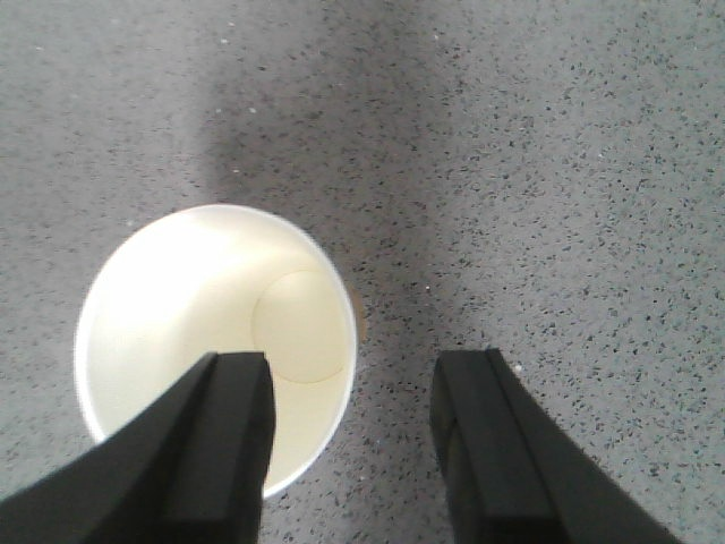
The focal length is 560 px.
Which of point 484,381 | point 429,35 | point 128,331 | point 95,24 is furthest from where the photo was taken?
point 95,24

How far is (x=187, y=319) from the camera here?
233 mm

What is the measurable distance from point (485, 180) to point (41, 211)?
255 mm

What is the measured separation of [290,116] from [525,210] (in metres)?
0.137

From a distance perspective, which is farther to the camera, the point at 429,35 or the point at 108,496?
the point at 429,35

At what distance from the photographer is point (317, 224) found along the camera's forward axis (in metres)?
0.305

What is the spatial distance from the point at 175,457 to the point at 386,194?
0.765ft

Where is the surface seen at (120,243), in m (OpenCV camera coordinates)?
(-0.130, -0.003, 0.321)

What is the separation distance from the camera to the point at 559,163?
287mm

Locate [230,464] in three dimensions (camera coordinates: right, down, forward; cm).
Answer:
(-1.6, 3.0, 7.8)

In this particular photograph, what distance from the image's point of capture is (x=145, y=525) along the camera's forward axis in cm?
6.8

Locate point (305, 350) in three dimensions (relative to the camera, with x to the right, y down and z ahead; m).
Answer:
(-0.023, 0.053, 0.291)

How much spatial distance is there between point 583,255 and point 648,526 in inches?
9.11

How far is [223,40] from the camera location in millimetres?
325

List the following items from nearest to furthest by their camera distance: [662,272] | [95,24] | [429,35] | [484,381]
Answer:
[484,381] < [662,272] < [429,35] < [95,24]

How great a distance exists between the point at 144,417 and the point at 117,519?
21mm

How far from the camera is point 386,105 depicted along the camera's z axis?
1.001 ft

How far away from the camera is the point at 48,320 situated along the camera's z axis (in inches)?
12.76

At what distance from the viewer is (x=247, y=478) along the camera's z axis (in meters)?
0.084

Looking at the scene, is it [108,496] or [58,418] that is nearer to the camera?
[108,496]

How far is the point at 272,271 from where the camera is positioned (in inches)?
10.92
